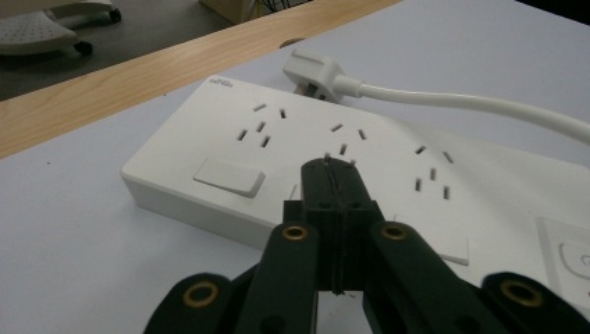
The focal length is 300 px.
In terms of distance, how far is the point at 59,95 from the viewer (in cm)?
23.9

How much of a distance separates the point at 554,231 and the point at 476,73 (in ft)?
0.55

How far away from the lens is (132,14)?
1.66 metres

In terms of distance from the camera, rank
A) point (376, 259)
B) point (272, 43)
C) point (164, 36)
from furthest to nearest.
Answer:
point (164, 36), point (272, 43), point (376, 259)

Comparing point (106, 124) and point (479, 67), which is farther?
point (479, 67)

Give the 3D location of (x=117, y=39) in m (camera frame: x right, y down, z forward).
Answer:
(-0.875, -0.628, 1.475)

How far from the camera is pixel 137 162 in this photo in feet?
0.45

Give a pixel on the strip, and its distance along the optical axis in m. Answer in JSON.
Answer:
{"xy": [292, 139], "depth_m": 0.152}

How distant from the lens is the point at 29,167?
0.17 m

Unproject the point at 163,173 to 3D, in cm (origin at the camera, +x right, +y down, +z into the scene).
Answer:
(-5.9, 0.3, 13.5)

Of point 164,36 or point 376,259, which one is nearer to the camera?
point 376,259

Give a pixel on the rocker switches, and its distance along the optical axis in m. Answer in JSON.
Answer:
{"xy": [230, 176], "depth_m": 0.133}

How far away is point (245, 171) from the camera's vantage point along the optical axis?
13.4cm

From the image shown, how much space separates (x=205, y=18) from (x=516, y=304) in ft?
6.19

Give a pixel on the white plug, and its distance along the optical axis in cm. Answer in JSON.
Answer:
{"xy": [316, 71], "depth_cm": 17.9}

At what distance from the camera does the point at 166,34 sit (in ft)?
5.01

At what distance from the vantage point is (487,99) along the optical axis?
0.434 feet

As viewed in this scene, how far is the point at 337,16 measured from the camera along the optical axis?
1.159 feet

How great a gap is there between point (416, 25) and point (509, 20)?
0.11m

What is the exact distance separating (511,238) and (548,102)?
0.17m
